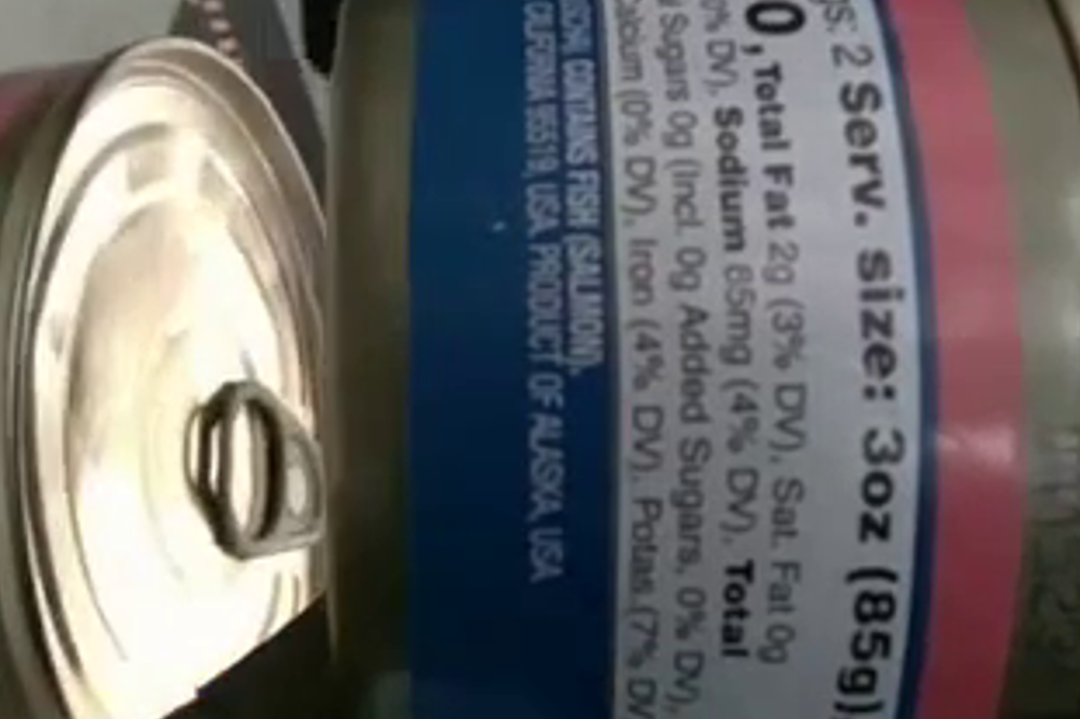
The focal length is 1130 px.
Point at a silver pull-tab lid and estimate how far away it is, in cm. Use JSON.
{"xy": [255, 453], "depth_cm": 13.7}
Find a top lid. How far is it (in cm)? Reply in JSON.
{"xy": [178, 244], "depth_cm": 11.7}
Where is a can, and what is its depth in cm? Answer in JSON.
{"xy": [748, 453], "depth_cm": 6.2}
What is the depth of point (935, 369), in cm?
6.2
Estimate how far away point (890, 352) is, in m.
0.062
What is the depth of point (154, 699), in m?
0.107
